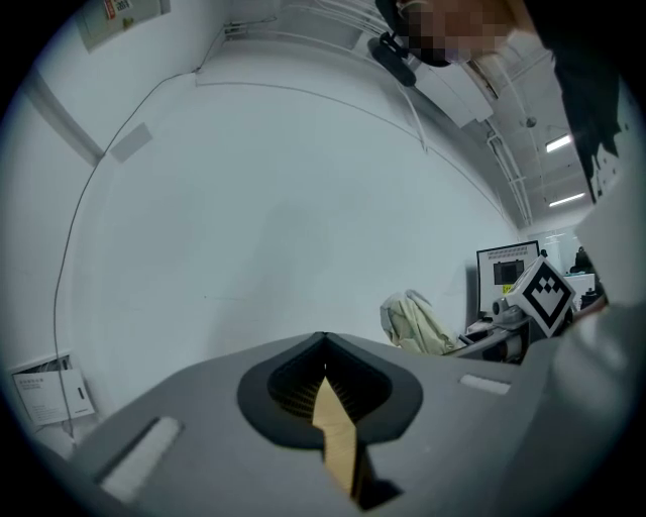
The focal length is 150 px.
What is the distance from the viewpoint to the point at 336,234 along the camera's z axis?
562 mm

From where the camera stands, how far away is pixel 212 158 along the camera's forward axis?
46.1 cm

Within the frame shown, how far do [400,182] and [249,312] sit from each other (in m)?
0.914

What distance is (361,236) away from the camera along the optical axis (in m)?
0.592

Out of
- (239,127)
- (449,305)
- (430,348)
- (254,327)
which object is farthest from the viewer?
(449,305)

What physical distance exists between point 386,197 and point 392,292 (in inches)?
17.27

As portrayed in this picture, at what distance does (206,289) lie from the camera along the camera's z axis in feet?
1.343

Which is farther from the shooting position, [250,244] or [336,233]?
[336,233]

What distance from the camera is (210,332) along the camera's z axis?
392mm

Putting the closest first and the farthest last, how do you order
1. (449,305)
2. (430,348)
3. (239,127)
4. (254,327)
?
(430,348)
(254,327)
(239,127)
(449,305)

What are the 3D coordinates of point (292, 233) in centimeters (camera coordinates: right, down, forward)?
(-10.3, -8.1, 51.5)

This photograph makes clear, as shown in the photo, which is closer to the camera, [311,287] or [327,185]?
[311,287]

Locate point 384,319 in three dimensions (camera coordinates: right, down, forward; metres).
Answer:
(0.098, 0.099, 0.221)

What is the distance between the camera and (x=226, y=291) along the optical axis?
42.8 centimetres

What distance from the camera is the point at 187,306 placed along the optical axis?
0.381 metres

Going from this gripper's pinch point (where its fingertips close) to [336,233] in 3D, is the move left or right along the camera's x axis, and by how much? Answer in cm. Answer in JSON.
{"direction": "right", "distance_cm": 4.7}

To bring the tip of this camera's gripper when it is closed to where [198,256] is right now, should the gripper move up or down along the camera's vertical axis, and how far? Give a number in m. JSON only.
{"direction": "up", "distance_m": 0.054}

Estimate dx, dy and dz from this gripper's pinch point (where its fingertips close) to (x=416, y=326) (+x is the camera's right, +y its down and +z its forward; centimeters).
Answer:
(12.3, 4.3, 7.1)

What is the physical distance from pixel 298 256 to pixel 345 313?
10.42 inches

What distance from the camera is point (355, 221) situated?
23.42 inches

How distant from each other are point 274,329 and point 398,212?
725mm

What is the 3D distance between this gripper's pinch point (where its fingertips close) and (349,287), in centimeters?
45.1

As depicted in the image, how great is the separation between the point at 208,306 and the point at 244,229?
27.6 centimetres

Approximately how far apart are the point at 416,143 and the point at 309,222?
1.088 meters

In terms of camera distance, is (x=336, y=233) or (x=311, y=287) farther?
(x=336, y=233)

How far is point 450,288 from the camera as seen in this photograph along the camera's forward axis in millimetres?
739

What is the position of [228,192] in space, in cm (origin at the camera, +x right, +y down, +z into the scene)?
(-33.1, -23.0, 46.8)
